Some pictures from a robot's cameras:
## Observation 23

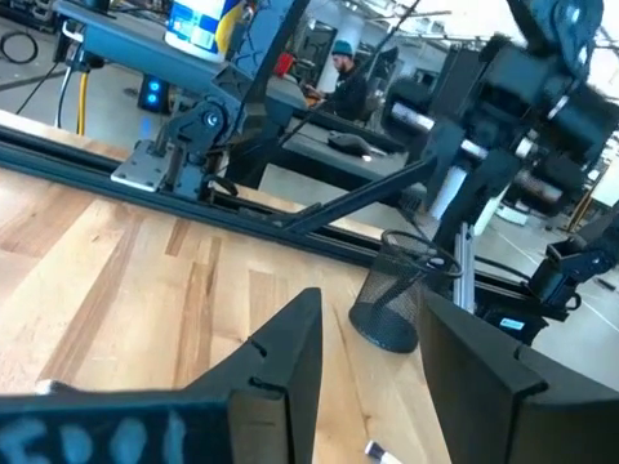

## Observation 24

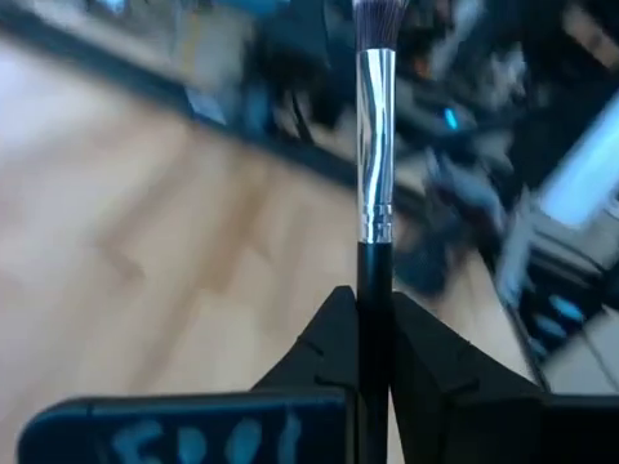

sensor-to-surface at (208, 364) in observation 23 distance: 31 cm.
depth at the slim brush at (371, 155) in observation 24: 9 cm.
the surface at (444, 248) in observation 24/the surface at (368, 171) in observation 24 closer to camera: The surface at (368, 171) in observation 24.
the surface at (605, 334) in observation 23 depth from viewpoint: 321 cm.
